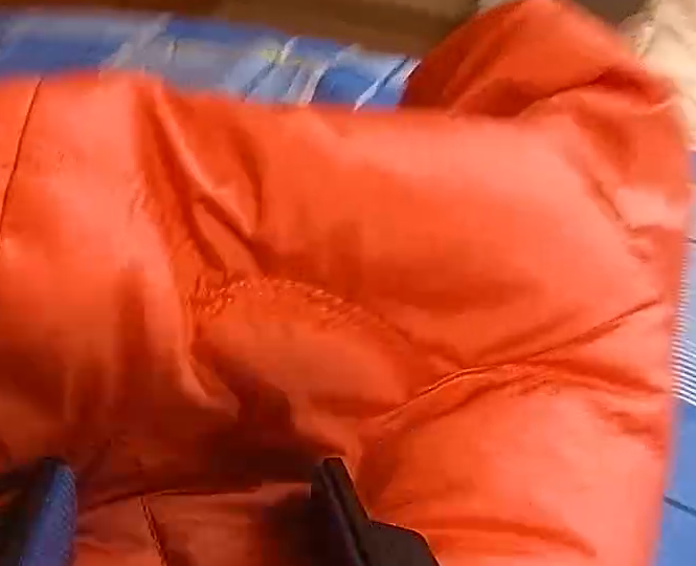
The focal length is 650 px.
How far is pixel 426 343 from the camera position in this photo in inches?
4.93

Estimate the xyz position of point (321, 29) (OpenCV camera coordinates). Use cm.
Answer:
(-4.1, -60.1, 146.2)

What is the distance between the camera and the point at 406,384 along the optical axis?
0.405ft

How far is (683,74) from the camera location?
0.623 metres

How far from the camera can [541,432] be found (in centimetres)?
12.0

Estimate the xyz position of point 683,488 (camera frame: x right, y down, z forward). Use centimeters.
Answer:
(15.6, 8.7, 25.3)

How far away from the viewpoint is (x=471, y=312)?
0.127 m

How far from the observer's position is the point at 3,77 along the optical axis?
0.494 m

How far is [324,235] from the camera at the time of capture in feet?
0.384

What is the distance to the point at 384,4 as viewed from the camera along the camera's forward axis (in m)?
1.477

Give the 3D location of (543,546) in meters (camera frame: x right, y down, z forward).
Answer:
(0.038, 0.046, 0.107)

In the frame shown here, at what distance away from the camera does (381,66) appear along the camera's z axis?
0.469 metres
